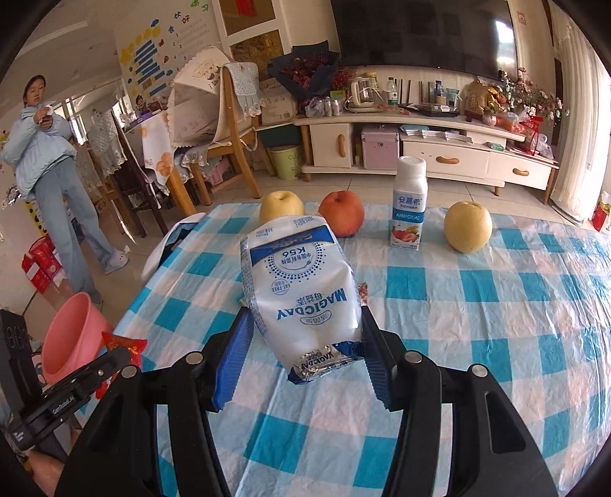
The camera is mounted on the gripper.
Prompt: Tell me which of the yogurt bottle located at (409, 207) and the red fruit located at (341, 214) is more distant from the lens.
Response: The red fruit is further away.

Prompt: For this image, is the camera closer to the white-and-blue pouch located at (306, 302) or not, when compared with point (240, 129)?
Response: yes

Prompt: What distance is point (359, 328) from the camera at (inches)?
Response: Roughly 4.1 in from the viewpoint.

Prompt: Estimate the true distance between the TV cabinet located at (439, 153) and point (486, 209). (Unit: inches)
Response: Roughly 43.1 in.

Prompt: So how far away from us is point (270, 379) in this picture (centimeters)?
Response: Depth: 23.0 cm.

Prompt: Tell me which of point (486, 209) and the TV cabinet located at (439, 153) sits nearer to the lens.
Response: Should be point (486, 209).

